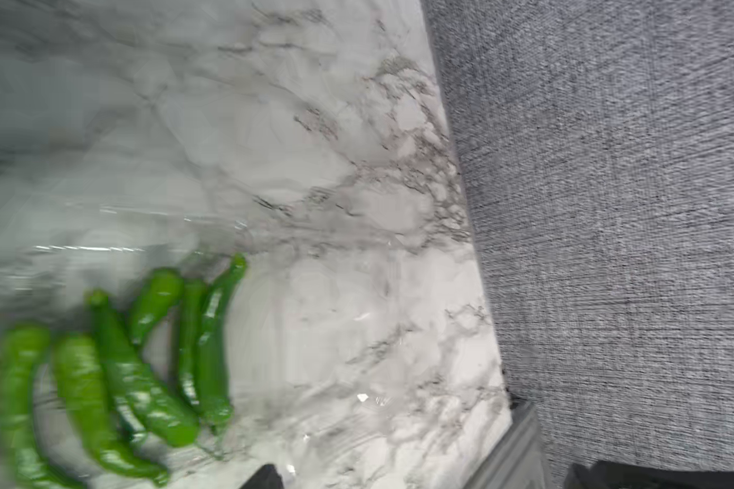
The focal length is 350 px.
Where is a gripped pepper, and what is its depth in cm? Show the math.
Pixel: (162, 412)
Edge pixels: (93, 323), (183, 446)
Span in the image = sqrt((183 - 93)^2 + (446 - 323)^2) = 152 px
Real span: about 8.6 cm
Depth = focal length * real span / span in the image = 350 * 8.6 / 152 = 19.8 cm
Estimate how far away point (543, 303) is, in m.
0.541
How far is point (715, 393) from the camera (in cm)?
43.6
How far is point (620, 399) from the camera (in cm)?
51.0
